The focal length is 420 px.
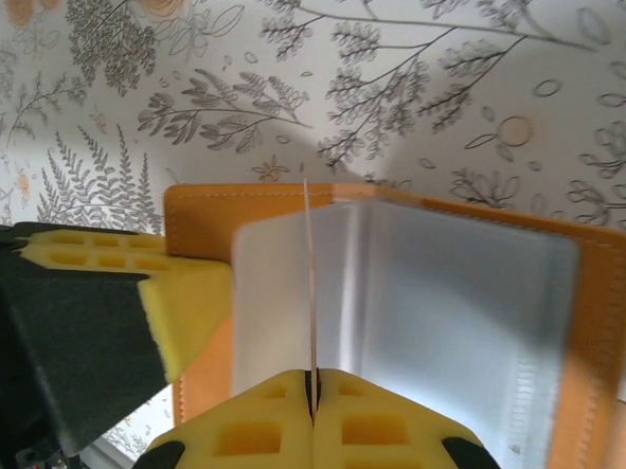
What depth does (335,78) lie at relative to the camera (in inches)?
5.98

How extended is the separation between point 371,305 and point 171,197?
0.265 ft

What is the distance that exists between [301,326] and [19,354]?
7.7 cm

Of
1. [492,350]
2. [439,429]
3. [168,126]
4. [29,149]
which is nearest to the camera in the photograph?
[439,429]

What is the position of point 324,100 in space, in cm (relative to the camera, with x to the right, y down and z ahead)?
(0.4, -5.1, 15.6)

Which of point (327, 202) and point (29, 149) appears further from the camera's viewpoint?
point (29, 149)

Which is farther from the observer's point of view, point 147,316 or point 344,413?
point 147,316

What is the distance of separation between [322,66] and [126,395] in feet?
0.420

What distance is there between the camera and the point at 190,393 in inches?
6.17

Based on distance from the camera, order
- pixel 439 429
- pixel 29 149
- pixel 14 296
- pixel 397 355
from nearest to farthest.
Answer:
pixel 439 429 → pixel 14 296 → pixel 397 355 → pixel 29 149

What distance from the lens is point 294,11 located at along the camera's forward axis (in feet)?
0.510

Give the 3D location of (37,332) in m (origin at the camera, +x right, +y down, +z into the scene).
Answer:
(-0.068, 0.024, 0.100)

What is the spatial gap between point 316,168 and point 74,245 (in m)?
0.090

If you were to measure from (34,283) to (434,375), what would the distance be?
0.121 metres

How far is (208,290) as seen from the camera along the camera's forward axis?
13.3 cm

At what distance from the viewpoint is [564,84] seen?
0.114 m

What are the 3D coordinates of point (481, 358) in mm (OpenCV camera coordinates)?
(52, 38, 127)

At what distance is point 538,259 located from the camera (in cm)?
11.4

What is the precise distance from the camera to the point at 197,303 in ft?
0.422

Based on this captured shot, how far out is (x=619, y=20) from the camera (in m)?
0.105

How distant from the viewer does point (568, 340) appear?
0.371 feet

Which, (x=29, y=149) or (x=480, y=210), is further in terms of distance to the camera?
(x=29, y=149)

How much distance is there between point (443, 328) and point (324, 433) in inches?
3.16
